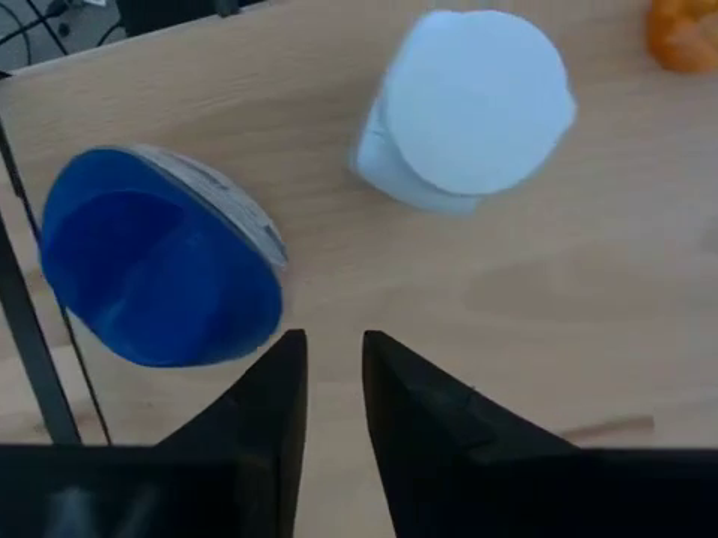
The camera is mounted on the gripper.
[request] How far in front of the end effector tip, along its axis, is the white-capped bottle at x=468, y=105? In centimetres, please.
[reply] 1.3
[request] distance left right from fingers to the white-capped bottle at x=468, y=105? In centimetres, please.
[reply] 2.7 to the right
[request] Side of the blue-capped bottle at x=156, y=280 with respect to the end effector: left or right?
[reply] left
[request] After a 2 centimeters push forward along its pointing axis, is the end effector still shy of the blue-capped bottle at x=156, y=280? Yes or no?
[reply] no
